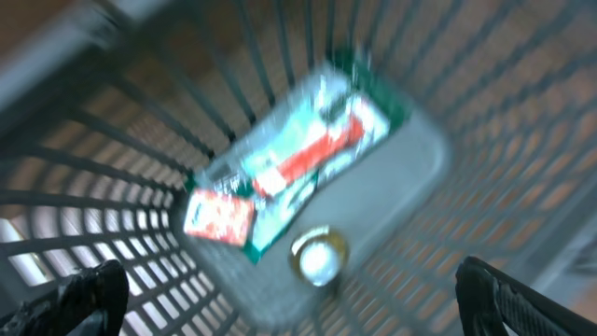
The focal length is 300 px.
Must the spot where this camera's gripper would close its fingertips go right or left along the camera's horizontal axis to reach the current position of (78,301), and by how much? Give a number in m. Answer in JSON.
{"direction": "left", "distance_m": 0.053}

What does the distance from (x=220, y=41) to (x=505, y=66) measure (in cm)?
24.8

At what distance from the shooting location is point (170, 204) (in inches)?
15.38

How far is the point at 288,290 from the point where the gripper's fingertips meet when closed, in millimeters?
314

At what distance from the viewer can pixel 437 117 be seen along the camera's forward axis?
380 millimetres

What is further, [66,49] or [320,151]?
[320,151]

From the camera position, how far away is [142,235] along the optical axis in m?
0.343

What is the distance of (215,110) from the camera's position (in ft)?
1.059

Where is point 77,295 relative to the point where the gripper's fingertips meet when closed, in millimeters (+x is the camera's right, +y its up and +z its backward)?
(-53, 3, 23)

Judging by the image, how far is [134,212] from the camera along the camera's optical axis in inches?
13.05

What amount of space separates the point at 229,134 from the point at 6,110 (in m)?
0.215

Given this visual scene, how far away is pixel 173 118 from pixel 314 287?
0.856 ft

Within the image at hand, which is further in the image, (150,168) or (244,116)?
(244,116)

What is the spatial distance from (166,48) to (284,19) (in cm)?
11.3

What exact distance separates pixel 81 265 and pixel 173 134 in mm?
141

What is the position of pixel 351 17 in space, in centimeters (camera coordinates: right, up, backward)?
(5.7, 17.1, -34.0)

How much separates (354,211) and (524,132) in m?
0.205

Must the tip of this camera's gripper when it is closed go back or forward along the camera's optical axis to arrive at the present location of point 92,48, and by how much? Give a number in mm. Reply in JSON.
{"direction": "forward", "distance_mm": 94}

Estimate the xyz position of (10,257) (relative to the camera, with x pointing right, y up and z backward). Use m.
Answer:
(-0.209, -0.064, -0.217)

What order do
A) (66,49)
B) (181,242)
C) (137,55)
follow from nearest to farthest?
(66,49) < (137,55) < (181,242)

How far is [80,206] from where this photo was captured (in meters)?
0.275

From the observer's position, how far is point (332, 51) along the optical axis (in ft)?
1.274

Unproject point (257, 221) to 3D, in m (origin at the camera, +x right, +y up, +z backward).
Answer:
(-0.055, -0.069, -0.392)

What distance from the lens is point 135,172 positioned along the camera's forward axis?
308 mm

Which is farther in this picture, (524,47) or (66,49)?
(524,47)

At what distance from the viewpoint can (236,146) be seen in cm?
40.6

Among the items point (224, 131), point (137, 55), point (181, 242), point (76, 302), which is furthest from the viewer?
point (181, 242)
